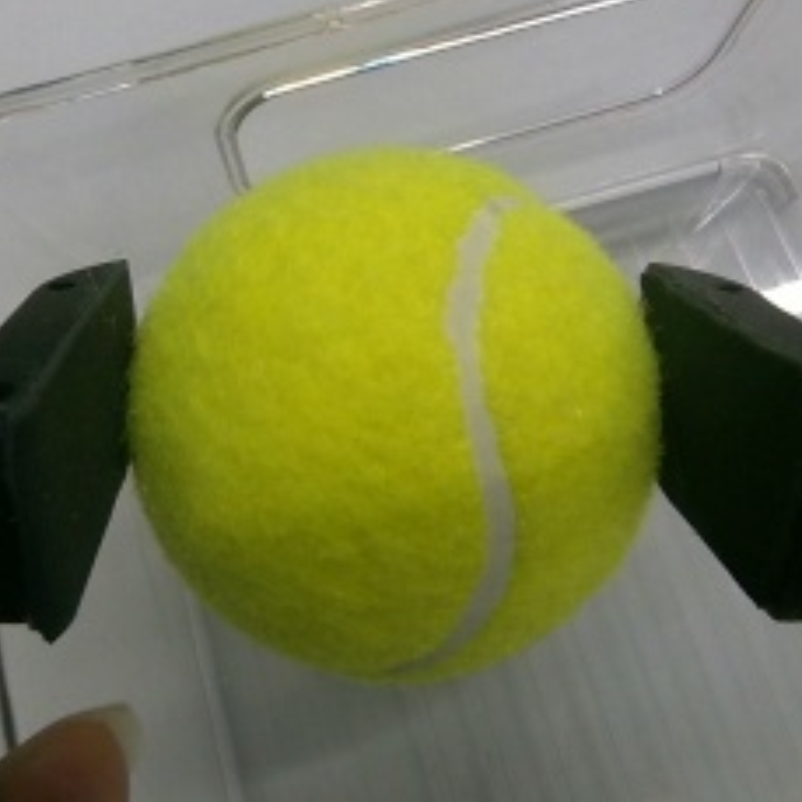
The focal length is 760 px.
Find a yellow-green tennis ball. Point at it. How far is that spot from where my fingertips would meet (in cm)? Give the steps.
Where the fingertips would meet: pixel (369, 349), depth ~ 10.8 cm
Yellow-green tennis ball: pixel (393, 372), depth ~ 8.2 cm
Forward = object depth - fingertip depth = 8.2 - 10.8 = -2.6 cm
Right of the fingertips ~ 0.1 cm
Down from the fingertips ~ 0.4 cm
Straight-line distance = sqrt(forward**2 + right**2 + down**2) = sqrt((-2.6)**2 + 0.1**2 + 0.4**2) = 2.6 cm
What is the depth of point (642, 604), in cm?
14.3
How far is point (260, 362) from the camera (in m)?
0.09
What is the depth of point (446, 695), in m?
0.14
